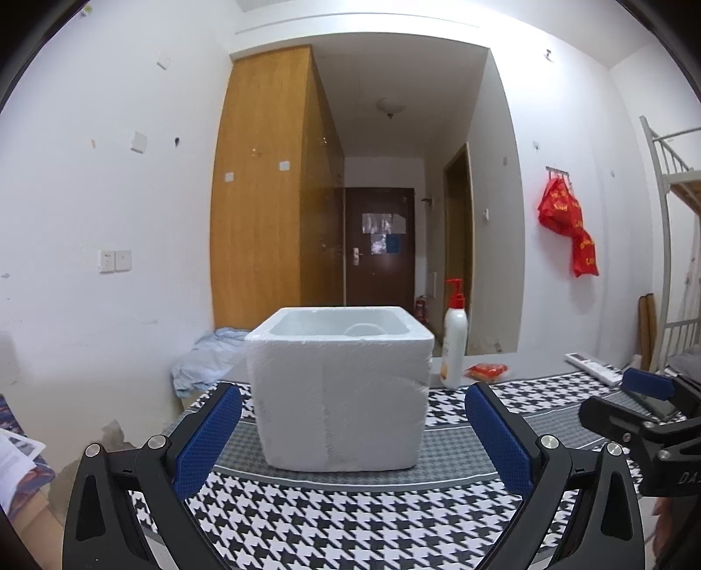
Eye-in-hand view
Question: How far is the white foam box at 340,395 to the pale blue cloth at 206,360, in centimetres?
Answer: roughly 118.9 cm

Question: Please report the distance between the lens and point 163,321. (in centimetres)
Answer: I'd estimate 106.5 cm.

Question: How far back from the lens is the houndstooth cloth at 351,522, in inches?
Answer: About 7.6 in from the camera.

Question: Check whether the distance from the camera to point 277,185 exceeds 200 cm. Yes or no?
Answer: no

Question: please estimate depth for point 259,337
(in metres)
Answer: It's about 0.240 m away.

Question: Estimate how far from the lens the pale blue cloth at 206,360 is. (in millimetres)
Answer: Looks like 1177 mm.

